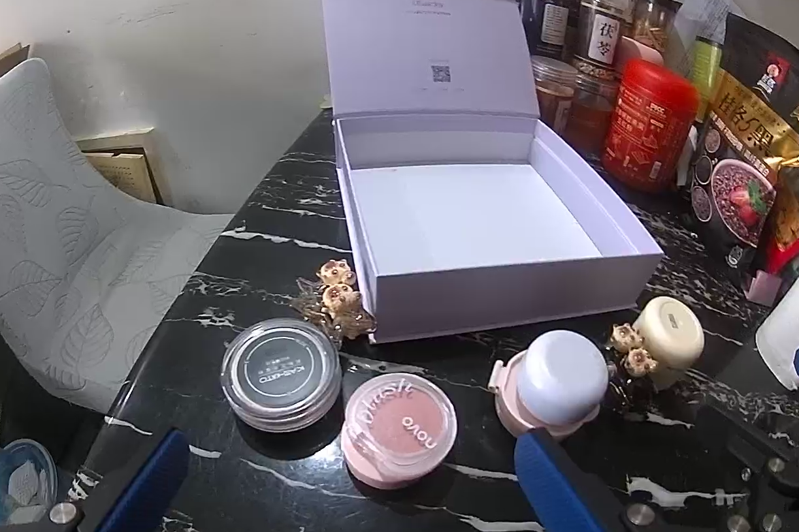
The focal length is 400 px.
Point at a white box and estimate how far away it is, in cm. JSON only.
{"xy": [481, 222], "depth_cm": 33.1}
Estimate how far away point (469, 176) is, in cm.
37.9
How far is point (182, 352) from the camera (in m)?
0.254
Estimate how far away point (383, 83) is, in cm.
34.7
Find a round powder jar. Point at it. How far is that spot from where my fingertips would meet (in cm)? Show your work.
Where the fingertips would meet: at (353, 414), depth ≈ 13.1 cm
Round powder jar: at (281, 369), depth ≈ 21.0 cm
Ahead = object depth - fingertip depth = 21.0 - 13.1 = 7.9 cm
Right of the fingertips ≈ -3.9 cm
Down from the fingertips ≈ -0.3 cm
Straight-line distance = √(ahead² + right² + down²) = √(7.9² + (-3.9)² + (-0.3)²) = 8.8 cm
